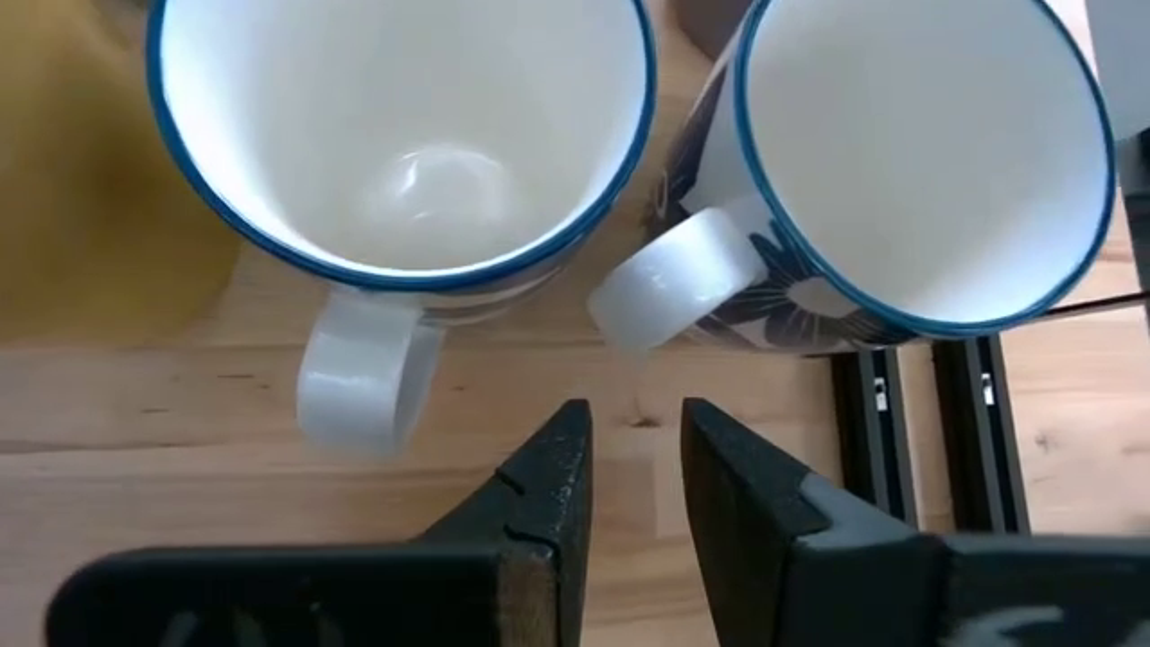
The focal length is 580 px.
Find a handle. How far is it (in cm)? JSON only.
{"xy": [701, 263], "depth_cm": 10.9}
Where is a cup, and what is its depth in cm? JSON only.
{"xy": [405, 135], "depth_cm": 17.8}
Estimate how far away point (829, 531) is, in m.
0.060
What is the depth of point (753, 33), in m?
0.110
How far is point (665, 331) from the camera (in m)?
0.114
